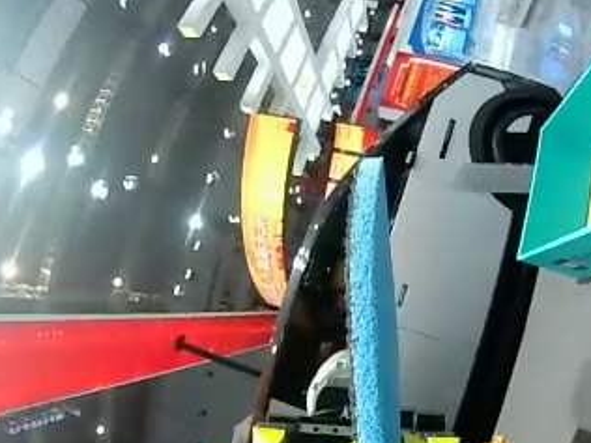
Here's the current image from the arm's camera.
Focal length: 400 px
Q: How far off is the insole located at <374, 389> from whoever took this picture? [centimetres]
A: About 8.3 centimetres
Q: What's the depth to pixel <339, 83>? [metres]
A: About 8.121 metres
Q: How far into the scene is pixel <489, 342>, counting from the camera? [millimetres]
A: About 2325 millimetres
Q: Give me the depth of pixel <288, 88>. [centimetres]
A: About 790.3 centimetres
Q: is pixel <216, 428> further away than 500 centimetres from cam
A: Yes
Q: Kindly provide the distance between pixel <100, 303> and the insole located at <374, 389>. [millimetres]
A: About 6715 millimetres
